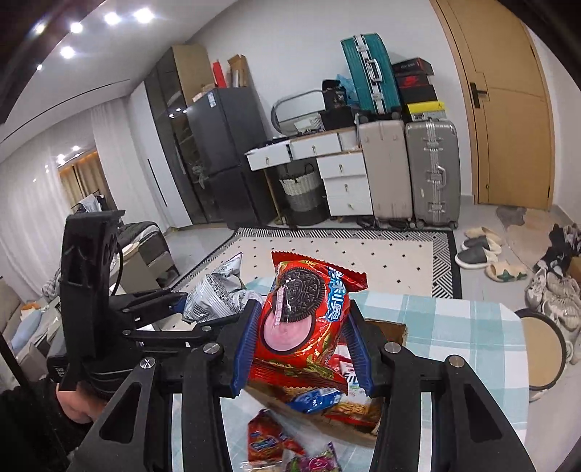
Input: Give me the range from the camera to point (x=151, y=198). Roughly is fine. Reply in plain English.
Output: The distance from the camera to point (x=151, y=198) is 10 feet.
Input: How far is point (x=398, y=249) located from the glossy red cookie packet at (x=303, y=327)? Roughly is fine. Reply in plain English.
Output: From point (x=398, y=249) to the glossy red cookie packet at (x=303, y=327) it is 4 feet.
Input: Estimate, in the real 3D scene, the distance from point (x=151, y=198) to point (x=424, y=259). Roughly is fine. Reply in plain English.
Output: Measured in 3D, the distance from point (x=151, y=198) to point (x=424, y=259) is 12 feet.
Input: Taking depth into account, what's the distance between point (x=118, y=204) and point (x=402, y=403)? Roughly is fine. Reply in plain English.
Output: Between point (x=118, y=204) and point (x=402, y=403), the distance is 12 feet.
Input: How much distance lies between point (x=214, y=138) and point (x=410, y=196), point to point? Roughly is fine. Reply in plain English.
Output: Point (x=214, y=138) and point (x=410, y=196) sit about 6 feet from each other.
Input: Give me the range from the camera to point (x=118, y=204). Roughly is fine. Reply in plain English.
Output: Relative to the camera, point (x=118, y=204) sits at a depth of 8 feet.
